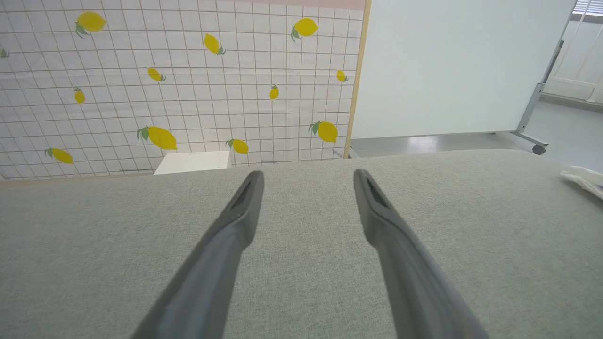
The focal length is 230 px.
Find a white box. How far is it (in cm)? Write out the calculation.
Position in the image: (192, 162)
Endpoints: (159, 164), (228, 158)
Span in pixels = sqrt((228 - 159)**2 + (164 - 158)**2) = 69 px
Physical span ~ 23.1 cm
Distance from the camera = focal length * physical span / span in pixels = 230 * 23.1 / 69 = 77.0 cm
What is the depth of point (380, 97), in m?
1.067
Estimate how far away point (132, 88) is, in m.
0.711
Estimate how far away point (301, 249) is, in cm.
23.4
